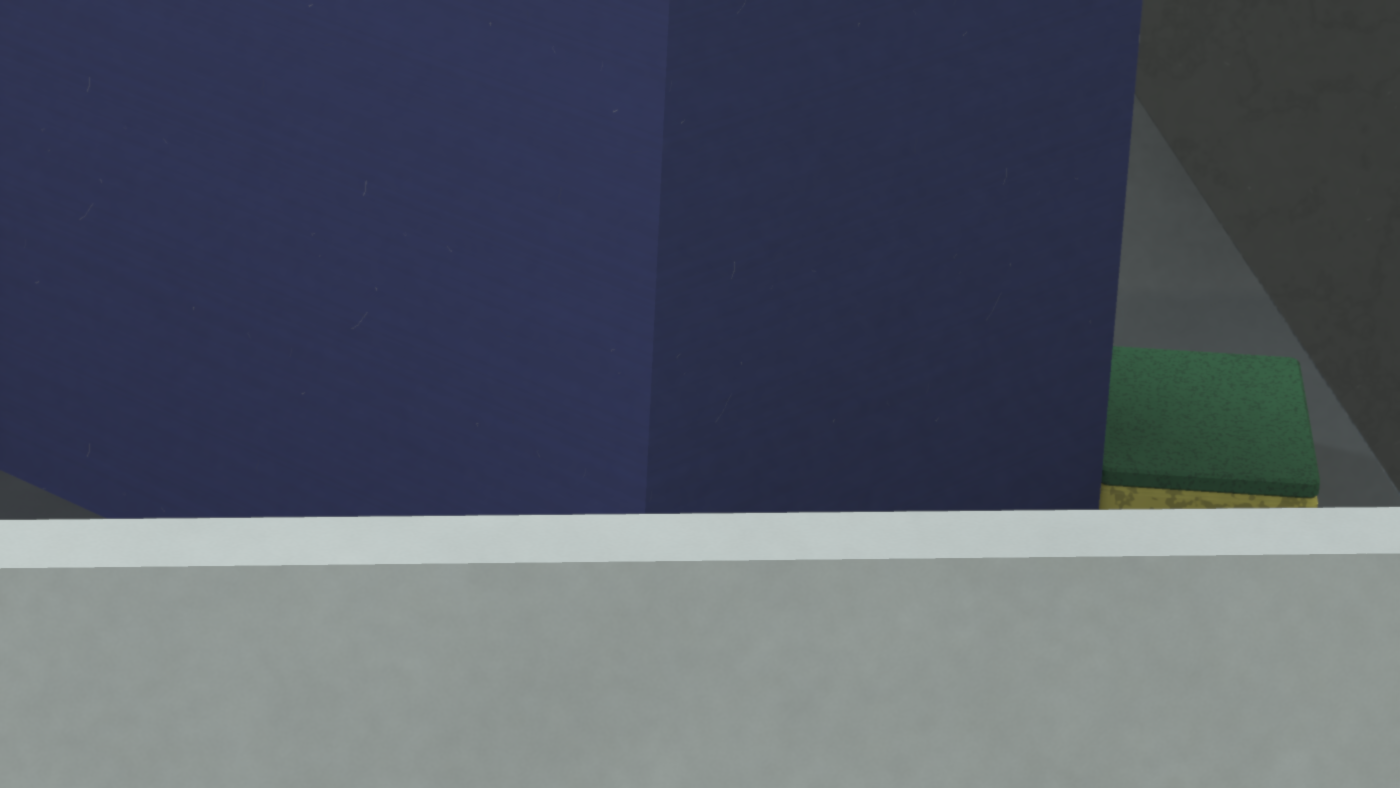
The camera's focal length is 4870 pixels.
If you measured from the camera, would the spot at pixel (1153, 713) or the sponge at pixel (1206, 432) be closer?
The spot at pixel (1153, 713).
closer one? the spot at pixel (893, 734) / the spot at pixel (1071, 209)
The spot at pixel (893, 734).
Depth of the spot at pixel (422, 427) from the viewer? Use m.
1.32 m.
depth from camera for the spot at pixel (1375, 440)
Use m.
3.21 m.
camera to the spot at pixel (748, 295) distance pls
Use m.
1.28 m.
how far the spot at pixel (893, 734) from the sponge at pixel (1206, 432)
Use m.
0.62 m.
